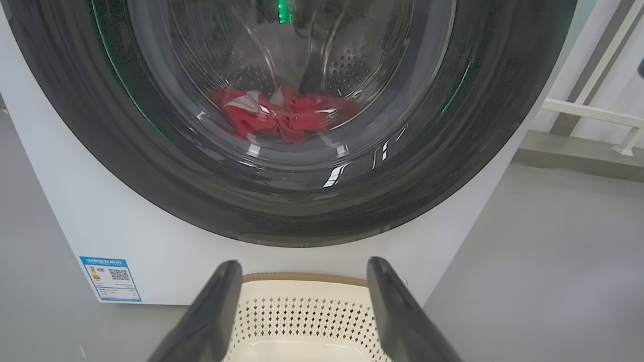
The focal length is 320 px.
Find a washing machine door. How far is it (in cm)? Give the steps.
Location: (95, 148)
Edges: (61, 117), (524, 117)
Apparent span = 524 - 61 = 463 px
True span: about 46.1 cm
Depth = focal length * true span / apparent span = 320 * 46.1 / 463 = 31.9 cm
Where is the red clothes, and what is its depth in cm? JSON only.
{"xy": [281, 113], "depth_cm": 43.1}
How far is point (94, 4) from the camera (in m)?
0.267
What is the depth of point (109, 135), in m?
0.322
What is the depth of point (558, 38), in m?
0.266
